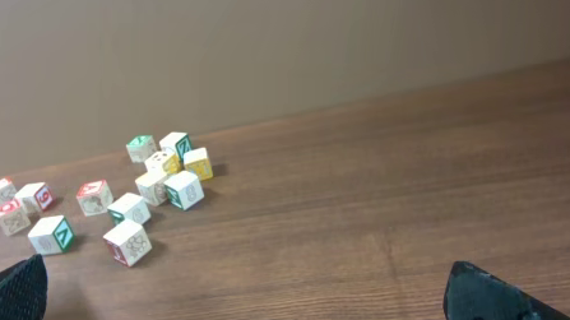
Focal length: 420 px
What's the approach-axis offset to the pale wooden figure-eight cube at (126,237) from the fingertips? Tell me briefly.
24.5 cm more.
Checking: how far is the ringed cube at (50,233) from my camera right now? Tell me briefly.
43.7 cm.
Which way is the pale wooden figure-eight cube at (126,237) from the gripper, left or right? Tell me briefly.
It's left for the pale wooden figure-eight cube at (126,237).
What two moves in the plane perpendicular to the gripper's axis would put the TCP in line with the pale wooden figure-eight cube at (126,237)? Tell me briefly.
It's 11.6 cm to the left and 18.8 cm down.
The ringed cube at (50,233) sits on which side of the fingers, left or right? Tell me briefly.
Pretty sure it's left.
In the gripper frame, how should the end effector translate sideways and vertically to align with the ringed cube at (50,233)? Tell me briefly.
It's 21.0 cm to the left and 21.2 cm down.
